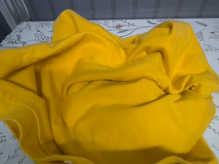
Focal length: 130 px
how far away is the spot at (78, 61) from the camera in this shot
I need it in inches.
~6.5 inches

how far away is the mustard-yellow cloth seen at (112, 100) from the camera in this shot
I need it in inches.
~5.0 inches

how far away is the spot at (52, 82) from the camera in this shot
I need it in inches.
~5.8 inches

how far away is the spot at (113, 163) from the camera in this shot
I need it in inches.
~4.0 inches

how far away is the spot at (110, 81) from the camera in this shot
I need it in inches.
~5.4 inches

